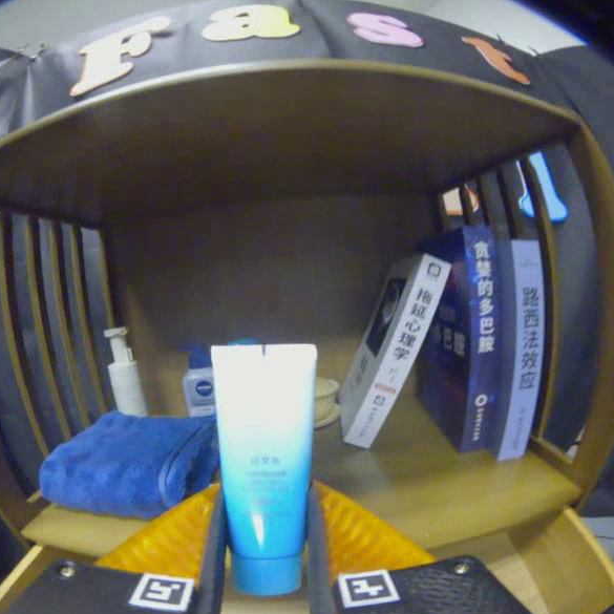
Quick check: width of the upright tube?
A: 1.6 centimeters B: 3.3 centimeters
B
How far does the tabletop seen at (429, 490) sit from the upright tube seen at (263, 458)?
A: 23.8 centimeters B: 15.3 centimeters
A
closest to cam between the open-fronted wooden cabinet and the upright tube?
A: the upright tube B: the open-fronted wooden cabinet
A
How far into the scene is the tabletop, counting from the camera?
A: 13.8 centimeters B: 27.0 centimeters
B
